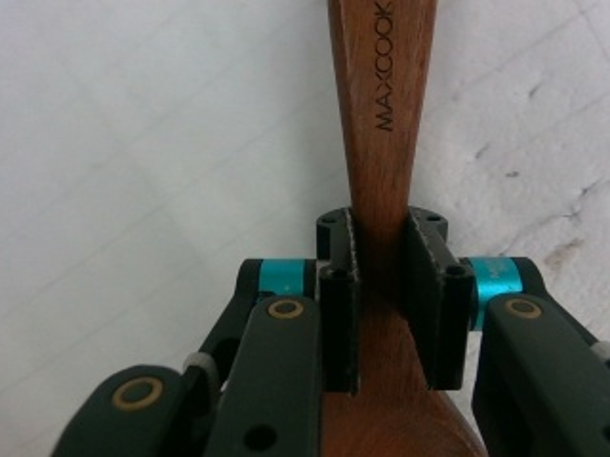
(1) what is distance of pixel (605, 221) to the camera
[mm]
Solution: 100 millimeters
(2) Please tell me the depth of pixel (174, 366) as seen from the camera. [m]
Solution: 0.129 meters
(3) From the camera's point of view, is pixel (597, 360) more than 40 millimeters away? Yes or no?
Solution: yes
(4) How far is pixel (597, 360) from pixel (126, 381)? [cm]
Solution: 6.6 centimeters
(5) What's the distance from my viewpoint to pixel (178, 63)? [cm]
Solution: 11.2 centimeters
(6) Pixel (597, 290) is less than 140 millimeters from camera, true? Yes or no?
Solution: yes
